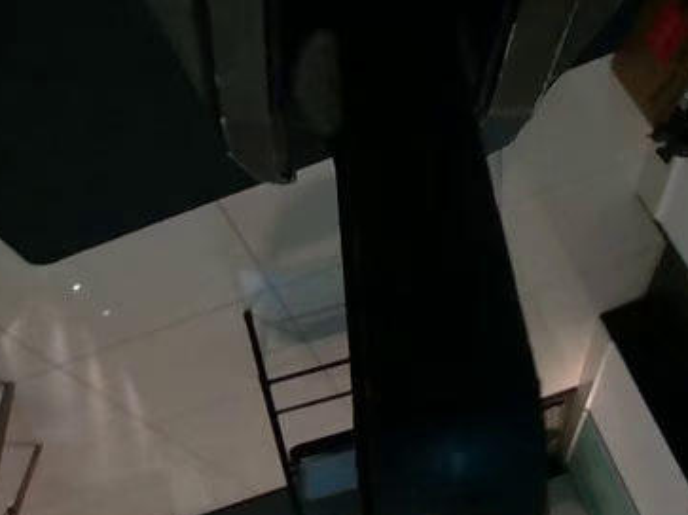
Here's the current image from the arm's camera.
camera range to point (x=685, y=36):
1.098 m
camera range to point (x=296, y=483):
1.564 m
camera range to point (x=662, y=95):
1.166 m
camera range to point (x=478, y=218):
0.069 m
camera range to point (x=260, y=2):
0.069 m
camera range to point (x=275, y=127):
0.084 m
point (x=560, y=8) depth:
0.078 m
